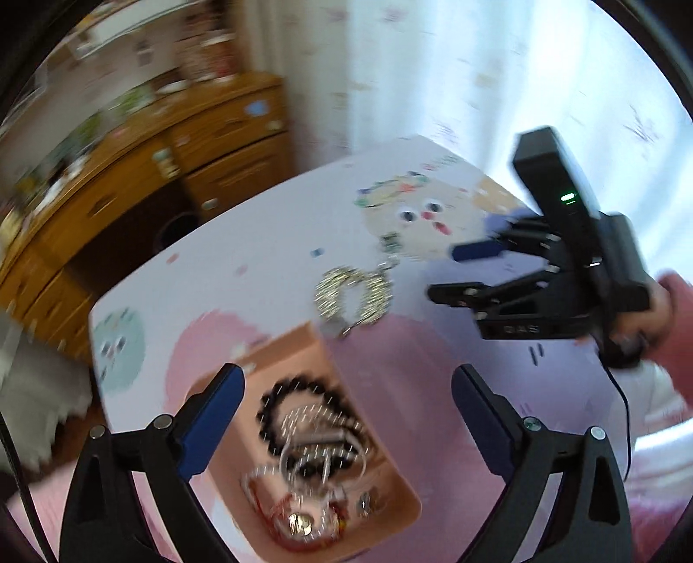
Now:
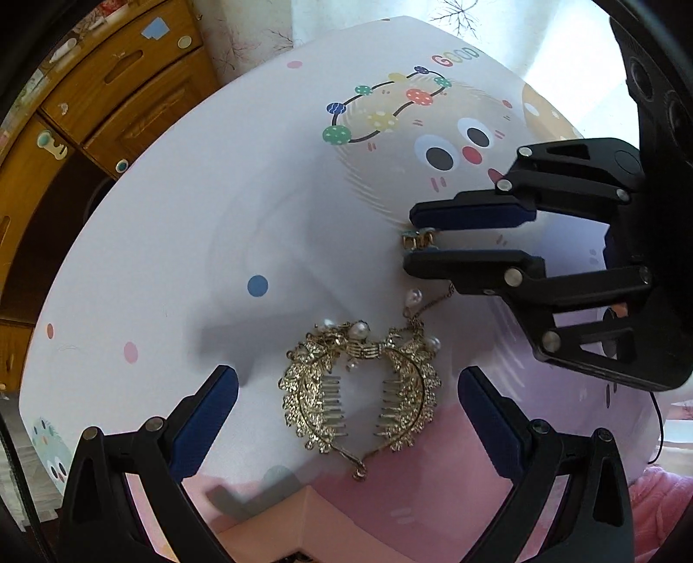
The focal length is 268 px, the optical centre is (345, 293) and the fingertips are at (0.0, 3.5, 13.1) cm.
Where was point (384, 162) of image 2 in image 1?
[380, 216]
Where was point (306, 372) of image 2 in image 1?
[330, 282]
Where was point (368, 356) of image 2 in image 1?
[358, 281]
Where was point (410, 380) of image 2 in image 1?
[376, 293]
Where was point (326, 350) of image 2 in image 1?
[340, 276]
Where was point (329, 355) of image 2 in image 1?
[341, 279]
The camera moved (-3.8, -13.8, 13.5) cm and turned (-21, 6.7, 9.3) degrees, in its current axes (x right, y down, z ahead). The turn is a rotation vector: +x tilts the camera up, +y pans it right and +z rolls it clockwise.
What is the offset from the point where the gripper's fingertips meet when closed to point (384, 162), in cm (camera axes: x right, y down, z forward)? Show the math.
Same point in image 1: (380, 216)
Lens distortion: small
With the camera's turn undone = (380, 216) rotated by (21, -6.7, -9.3) degrees = (328, 89)
Parallax in y = 89 - 162 = -73 px
Pixels from centre = 89 - 293 = -204 px
Depth = (focal length * move down - pixels from centre * move ahead) / parallax = (268 * (-13.8) - (-204) * 13.5) / (-73) = (-3698.4 - (-2754)) / (-73) = -944.4 / (-73) = 12.9 cm
Right of the camera ≈ 2.1 cm
Down from the camera ≈ -6.9 cm
From the fingertips = (right, down, depth) - fingertips = (2.1, -6.9, 12.9) - (0.0, 3.5, 13.1) = (2.1, -10.4, -0.2) cm
If I closed now, would that point be between the fingertips? no
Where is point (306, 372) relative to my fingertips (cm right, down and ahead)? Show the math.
Same point in image 1: (330, 282)
Lens distortion: small
With the camera's turn undone = (330, 282) rotated by (21, -6.7, -9.3) degrees = (285, 182)
Parallax in y = 182 - 372 = -190 px
Pixels from centre = 182 - 293 = -111 px
Depth = (focal length * move down - pixels from centre * move ahead) / parallax = (268 * (-13.8) - (-111) * 13.5) / (-190) = (-3698.4 - (-1498.5)) / (-190) = -2199.9 / (-190) = 11.6 cm
Right of the camera = (x - centre x) * depth / focal length = (306 - 345) * 11.6 / 268 = -1.7 cm
Down from the camera = (y - centre y) * depth / focal length = (372 - 293) * 11.6 / 268 = 3.4 cm
From the fingertips = (right, down, depth) - fingertips = (-1.7, 3.4, 11.6) - (0.0, 3.5, 13.1) = (-1.7, -0.1, -1.5) cm
If I closed now, would that point be between the fingertips? yes
